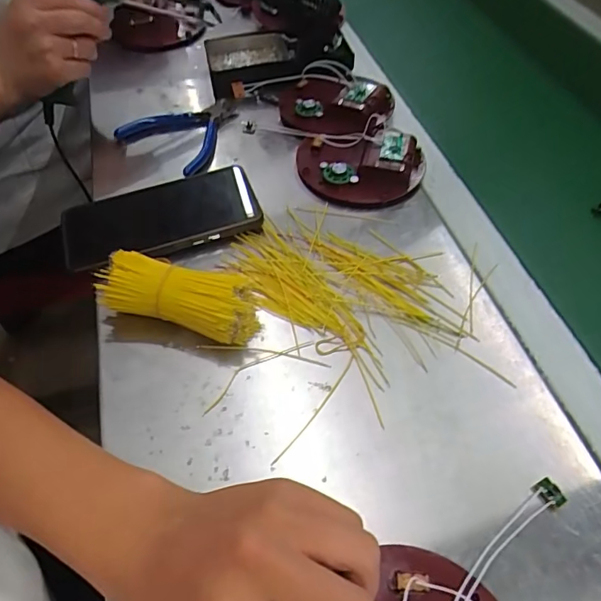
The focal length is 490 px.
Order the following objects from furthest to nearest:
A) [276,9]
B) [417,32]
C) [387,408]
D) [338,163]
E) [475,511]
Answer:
[417,32], [276,9], [338,163], [387,408], [475,511]

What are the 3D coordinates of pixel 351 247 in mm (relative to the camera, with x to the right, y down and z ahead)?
(43, -44, 407)

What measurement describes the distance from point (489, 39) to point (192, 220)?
1.128m

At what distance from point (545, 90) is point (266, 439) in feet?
4.420

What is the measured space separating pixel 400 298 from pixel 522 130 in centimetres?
129.8

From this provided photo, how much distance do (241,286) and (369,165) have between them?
0.179 metres

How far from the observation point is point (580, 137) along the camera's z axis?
1.379m

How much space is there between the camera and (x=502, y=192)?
5.205 ft

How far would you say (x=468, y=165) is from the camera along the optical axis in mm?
1601

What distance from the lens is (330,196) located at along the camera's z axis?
444 mm

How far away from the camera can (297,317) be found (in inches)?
14.48

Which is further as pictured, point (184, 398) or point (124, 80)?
point (124, 80)

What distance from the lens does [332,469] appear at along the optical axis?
0.302 m

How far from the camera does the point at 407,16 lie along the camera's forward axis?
1.147 meters

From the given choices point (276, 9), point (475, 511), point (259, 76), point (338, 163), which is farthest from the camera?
point (276, 9)

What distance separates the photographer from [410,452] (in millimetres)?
306

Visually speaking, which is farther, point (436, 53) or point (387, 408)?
point (436, 53)

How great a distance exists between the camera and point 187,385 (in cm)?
33.5

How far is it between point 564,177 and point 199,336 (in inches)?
58.40

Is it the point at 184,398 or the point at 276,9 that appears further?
the point at 276,9

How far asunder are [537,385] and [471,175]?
56.60 inches

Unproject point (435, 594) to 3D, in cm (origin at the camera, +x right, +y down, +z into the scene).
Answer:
(6.8, 14.7, 24.5)

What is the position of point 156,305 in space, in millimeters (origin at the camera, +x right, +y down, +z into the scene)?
(-103, 3, 349)
